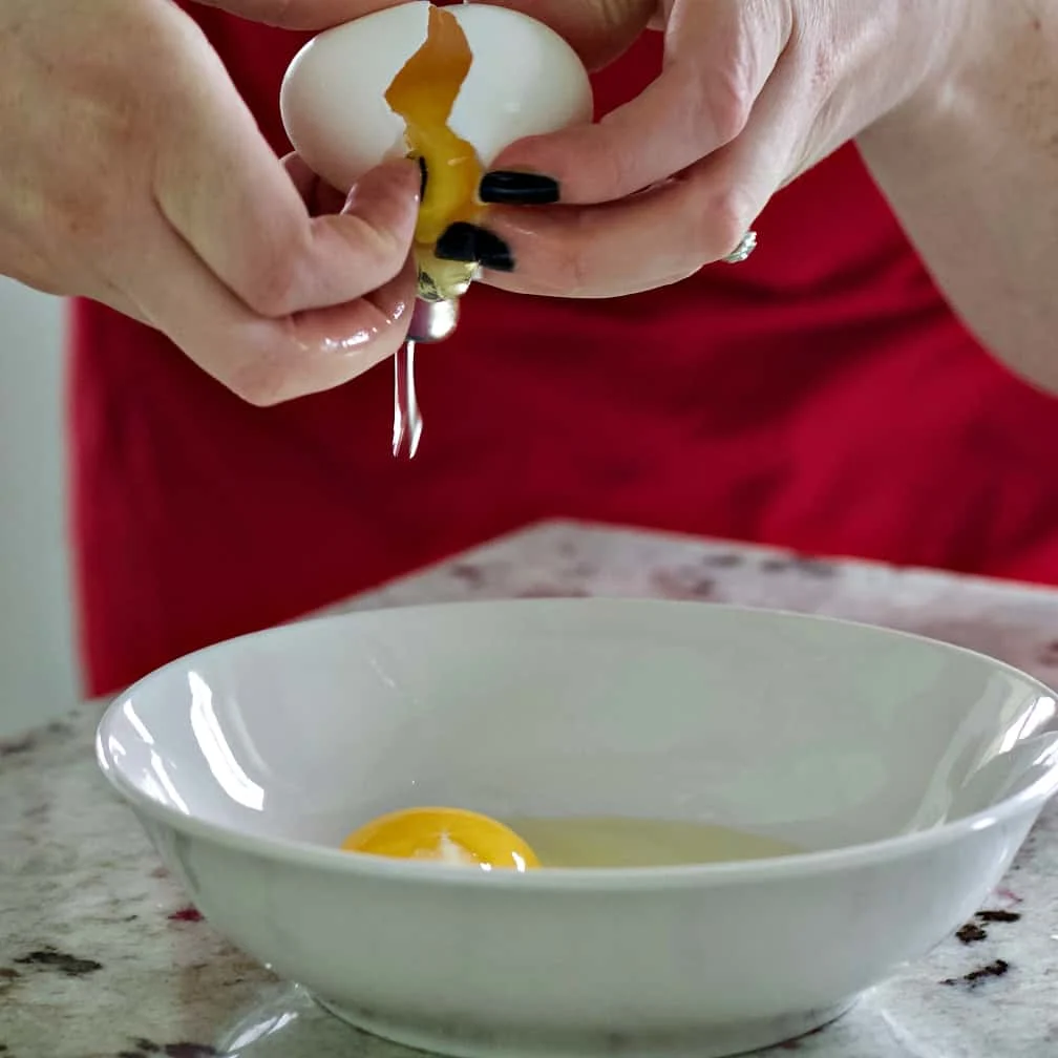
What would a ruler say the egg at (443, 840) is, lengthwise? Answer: 38mm.
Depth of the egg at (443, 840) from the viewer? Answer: 512mm.
